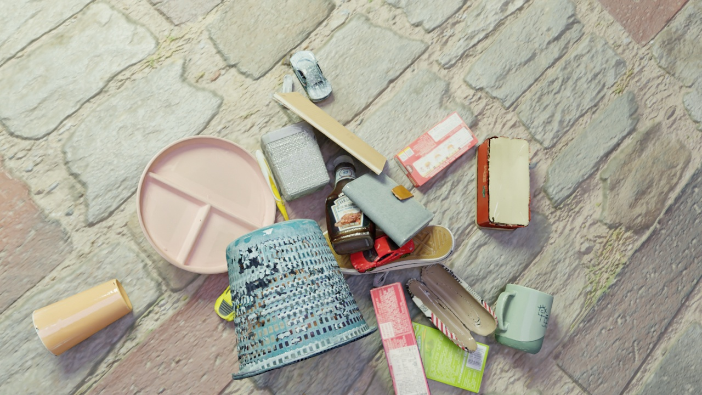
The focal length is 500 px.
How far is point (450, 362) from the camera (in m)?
0.874
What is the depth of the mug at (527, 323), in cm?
88.6
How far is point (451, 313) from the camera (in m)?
0.836
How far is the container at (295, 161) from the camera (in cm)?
87.5
